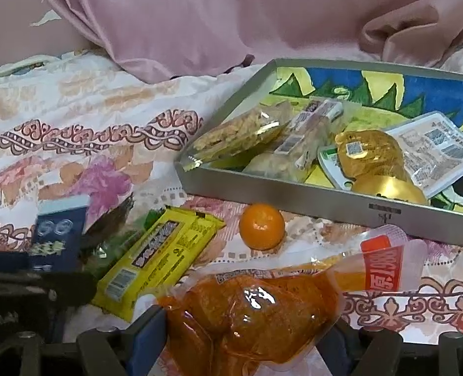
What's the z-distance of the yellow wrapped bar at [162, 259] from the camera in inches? 10.2 inches
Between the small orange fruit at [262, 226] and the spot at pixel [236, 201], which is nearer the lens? the small orange fruit at [262, 226]
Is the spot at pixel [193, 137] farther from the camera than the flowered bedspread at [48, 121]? no
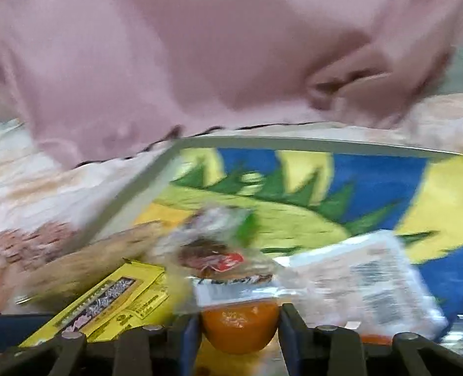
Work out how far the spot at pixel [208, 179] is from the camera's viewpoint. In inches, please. 15.7 inches
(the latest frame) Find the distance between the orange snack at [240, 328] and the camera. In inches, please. 4.7 inches
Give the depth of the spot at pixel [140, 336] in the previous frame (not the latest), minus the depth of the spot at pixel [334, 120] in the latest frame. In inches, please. -18.5 inches
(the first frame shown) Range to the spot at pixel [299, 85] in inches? 18.5 inches
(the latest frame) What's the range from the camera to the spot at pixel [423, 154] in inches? 12.0 inches
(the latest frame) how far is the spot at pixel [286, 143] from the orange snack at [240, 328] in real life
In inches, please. 10.9 inches
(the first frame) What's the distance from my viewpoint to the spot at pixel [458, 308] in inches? 7.7 inches
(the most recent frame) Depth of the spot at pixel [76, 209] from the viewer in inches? 13.3 inches
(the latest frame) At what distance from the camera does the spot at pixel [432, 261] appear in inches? 9.4 inches
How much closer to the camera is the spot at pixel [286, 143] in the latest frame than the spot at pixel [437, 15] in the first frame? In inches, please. 3.6 inches
